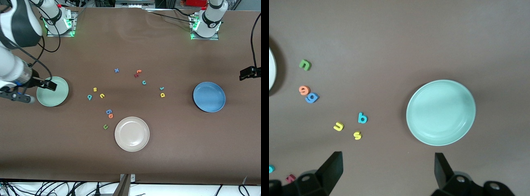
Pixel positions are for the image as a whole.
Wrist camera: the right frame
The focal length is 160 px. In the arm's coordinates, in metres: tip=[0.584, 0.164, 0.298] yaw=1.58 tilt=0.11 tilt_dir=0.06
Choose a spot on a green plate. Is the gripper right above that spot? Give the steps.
Green plate: at (441, 112)
Spot straight below the gripper: (395, 96)
Error right in the image: about 0.136 m
Error up in the image: about -0.049 m
Image right, in the arm's axes = (cos(yaw), sin(yaw)) = (cos(1.58), sin(1.58)) = (-0.009, 1.000)
Image up, in the arm's axes = (-sin(yaw), cos(yaw)) = (-1.000, -0.009)
Move = error right * image right + error up * image up = 0.136 * (-0.009, 1.000) + (-0.049) * (-1.000, -0.009) = (0.048, 0.136) m
New position = tip + move = (0.584, 0.164) + (0.048, 0.136) = (0.632, 0.300) m
Length of the move = sqrt(0.048^2 + 0.136^2) = 0.144 m
Lined up (within 0.02 m)? 0.144 >= 0.02, so no
